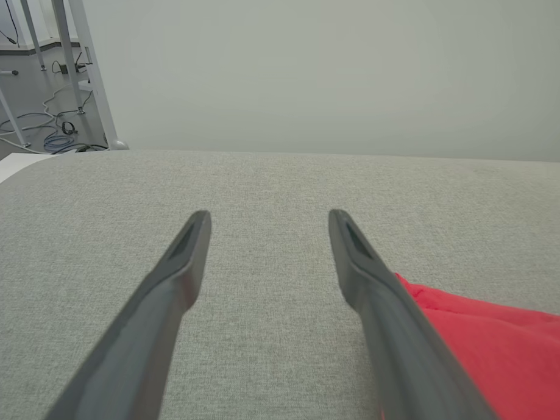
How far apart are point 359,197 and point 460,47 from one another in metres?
0.430

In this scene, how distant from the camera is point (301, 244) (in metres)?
0.296

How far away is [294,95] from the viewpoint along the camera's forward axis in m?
0.624

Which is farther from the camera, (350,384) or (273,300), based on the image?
(273,300)

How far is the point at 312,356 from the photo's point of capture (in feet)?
0.712

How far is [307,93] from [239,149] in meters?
0.203

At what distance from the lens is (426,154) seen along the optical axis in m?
0.709

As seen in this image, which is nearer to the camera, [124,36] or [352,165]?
[352,165]

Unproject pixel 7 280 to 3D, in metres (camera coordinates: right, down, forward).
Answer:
(-0.241, 0.063, 0.241)

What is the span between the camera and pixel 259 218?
320 mm

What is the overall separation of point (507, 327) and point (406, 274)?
0.084m

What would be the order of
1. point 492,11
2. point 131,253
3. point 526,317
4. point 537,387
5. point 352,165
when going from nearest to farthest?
point 537,387 < point 526,317 < point 131,253 < point 352,165 < point 492,11

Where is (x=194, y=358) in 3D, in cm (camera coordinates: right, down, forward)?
(-6.0, 10.5, 20.8)

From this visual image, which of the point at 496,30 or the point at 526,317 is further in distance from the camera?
the point at 496,30

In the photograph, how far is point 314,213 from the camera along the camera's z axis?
336 millimetres

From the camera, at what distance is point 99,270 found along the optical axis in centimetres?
25.5

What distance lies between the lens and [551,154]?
27.81 inches

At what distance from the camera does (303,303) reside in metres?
0.247

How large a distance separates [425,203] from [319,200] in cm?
12.7

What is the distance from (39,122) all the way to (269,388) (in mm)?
1702

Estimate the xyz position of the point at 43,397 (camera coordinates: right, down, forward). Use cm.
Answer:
(-15.4, 12.3, 18.0)

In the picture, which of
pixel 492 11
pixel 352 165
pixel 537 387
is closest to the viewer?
pixel 537 387

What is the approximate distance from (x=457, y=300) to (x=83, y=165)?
1.535ft
